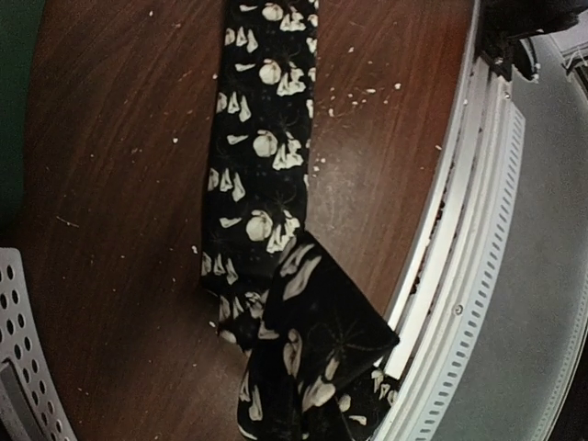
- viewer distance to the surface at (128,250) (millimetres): 174
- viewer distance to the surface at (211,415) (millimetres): 189
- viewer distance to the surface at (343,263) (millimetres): 227
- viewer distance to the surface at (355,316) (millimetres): 88
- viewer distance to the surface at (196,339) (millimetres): 188
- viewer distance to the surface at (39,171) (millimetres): 150
